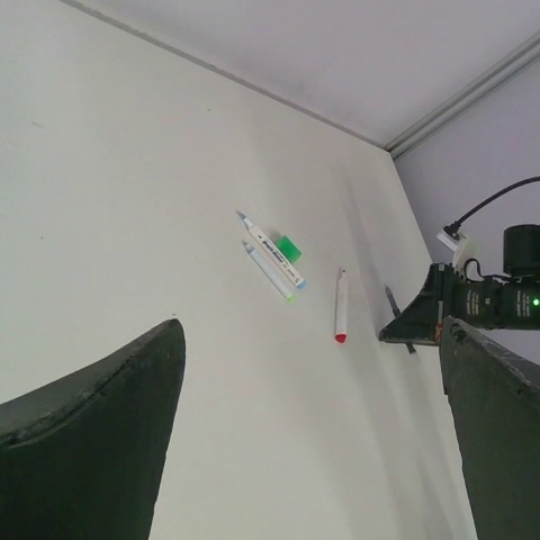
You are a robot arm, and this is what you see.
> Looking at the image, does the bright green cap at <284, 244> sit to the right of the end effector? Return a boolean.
false
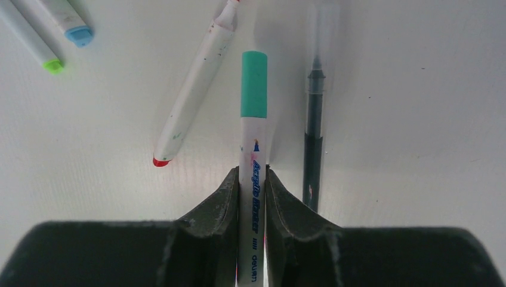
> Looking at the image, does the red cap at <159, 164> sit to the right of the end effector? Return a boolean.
false
